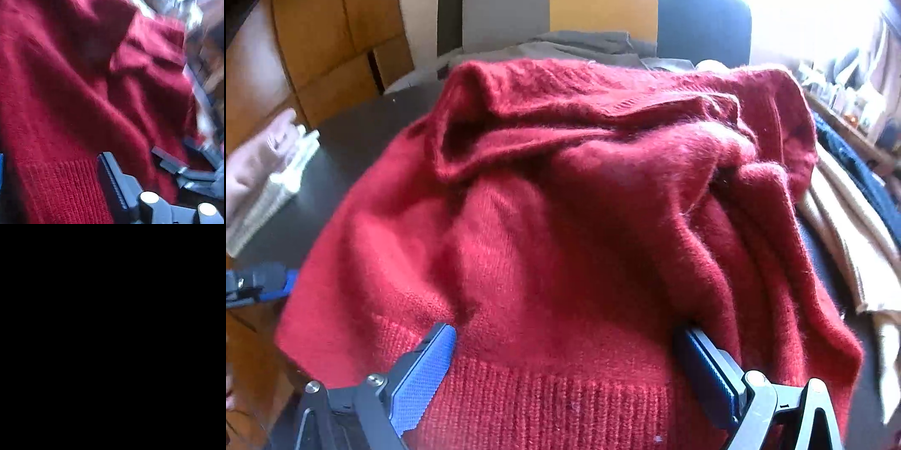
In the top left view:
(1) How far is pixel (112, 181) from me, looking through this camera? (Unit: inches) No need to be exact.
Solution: 4 inches
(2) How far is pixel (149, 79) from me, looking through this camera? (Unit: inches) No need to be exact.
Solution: 11 inches
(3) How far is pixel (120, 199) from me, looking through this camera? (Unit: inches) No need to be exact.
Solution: 3 inches
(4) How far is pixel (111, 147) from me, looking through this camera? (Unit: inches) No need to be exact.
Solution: 7 inches
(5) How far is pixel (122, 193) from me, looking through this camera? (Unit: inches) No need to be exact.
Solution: 3 inches
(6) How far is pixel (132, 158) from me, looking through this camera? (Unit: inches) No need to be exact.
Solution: 8 inches
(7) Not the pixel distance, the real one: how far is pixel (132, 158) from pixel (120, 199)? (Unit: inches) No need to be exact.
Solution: 5 inches
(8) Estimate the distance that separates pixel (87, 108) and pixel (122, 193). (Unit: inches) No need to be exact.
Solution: 4 inches
